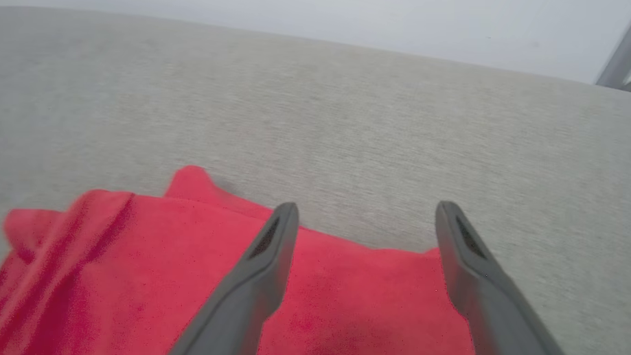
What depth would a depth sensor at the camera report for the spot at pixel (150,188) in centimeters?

25.6 centimetres from the camera.

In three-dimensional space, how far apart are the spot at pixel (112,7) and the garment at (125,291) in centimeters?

Close to 66.3 centimetres.

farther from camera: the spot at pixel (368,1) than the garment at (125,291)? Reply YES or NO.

YES

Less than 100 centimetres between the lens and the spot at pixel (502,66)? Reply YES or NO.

YES

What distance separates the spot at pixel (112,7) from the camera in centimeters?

Estimated at 63.7 centimetres.

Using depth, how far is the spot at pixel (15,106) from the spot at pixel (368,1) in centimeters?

About 42.6 centimetres apart.

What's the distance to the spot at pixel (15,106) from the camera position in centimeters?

Approximately 34.1 centimetres.

